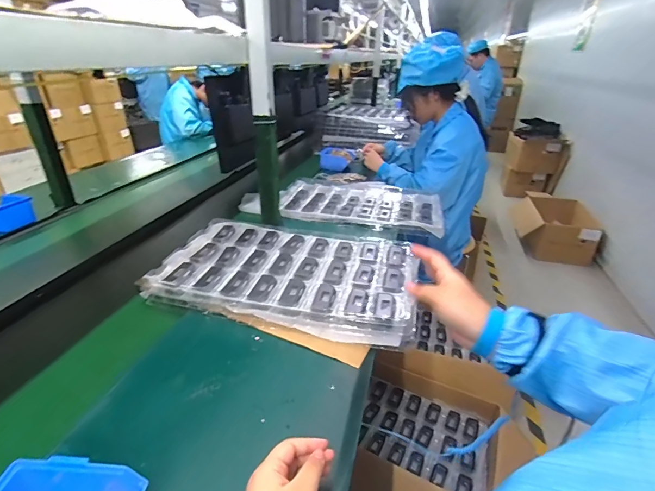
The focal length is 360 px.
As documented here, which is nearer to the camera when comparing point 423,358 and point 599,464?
point 599,464

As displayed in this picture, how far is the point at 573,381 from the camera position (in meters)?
0.385

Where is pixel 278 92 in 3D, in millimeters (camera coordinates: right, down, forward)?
(-247, -771, 1823)

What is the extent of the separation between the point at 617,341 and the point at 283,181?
1.608 metres

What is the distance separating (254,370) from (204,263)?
293 millimetres

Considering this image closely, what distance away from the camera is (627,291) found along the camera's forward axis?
1.726 meters

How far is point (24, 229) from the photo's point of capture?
1.007 metres

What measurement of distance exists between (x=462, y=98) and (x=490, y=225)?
1.365 meters

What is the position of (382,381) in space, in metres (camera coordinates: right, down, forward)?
(0.185, 0.454, 1.195)

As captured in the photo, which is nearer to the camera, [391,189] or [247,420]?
[247,420]

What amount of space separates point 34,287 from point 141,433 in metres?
0.838

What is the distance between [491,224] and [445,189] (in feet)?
4.583

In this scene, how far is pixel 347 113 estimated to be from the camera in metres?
1.797

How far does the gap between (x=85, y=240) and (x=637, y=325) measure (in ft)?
7.939

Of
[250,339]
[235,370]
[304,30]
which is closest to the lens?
[235,370]

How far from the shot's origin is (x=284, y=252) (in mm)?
808

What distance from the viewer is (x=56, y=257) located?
1074 mm

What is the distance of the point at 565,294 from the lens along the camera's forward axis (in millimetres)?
1909

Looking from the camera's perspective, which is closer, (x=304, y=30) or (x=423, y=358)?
(x=423, y=358)

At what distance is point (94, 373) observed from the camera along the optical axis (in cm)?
65.1

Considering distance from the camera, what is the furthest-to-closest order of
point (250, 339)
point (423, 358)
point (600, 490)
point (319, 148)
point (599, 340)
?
point (319, 148) > point (423, 358) > point (250, 339) > point (599, 340) > point (600, 490)

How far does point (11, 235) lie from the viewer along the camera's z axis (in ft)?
3.186

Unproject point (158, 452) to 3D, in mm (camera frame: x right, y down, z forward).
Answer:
(-207, 255, 435)
